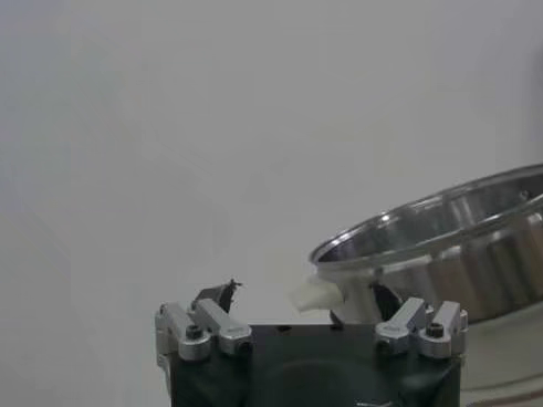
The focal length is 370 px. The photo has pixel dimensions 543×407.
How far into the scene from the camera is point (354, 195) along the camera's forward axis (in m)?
0.768

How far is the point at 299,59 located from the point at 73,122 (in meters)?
0.454

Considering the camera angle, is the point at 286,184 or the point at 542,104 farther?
the point at 542,104

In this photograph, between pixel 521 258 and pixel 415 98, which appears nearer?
pixel 521 258

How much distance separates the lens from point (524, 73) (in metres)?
0.903

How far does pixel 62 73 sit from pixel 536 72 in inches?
42.99

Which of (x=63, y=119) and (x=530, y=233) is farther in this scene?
(x=63, y=119)

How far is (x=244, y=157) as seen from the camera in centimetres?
72.9

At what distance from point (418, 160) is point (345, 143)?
0.178m

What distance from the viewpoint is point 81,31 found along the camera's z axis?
0.679 metres

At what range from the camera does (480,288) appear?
0.272 meters

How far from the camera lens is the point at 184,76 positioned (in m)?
0.714

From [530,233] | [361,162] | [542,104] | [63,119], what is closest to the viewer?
[530,233]

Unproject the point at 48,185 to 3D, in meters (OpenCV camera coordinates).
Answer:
(-0.398, -0.032, 0.659)

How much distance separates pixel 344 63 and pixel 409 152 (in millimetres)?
241

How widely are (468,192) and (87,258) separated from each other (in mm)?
638

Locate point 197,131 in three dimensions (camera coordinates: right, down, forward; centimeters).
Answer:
(-14.3, -14.0, 71.4)

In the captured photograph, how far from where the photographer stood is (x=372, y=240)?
1.709 feet

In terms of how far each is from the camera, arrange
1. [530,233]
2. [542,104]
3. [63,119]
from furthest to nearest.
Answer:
1. [542,104]
2. [63,119]
3. [530,233]

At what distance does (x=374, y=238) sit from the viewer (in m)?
0.523

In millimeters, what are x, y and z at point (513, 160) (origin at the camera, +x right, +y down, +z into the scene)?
(593, -104, 868)

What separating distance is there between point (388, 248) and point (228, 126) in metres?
0.391

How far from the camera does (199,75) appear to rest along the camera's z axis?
2.365ft
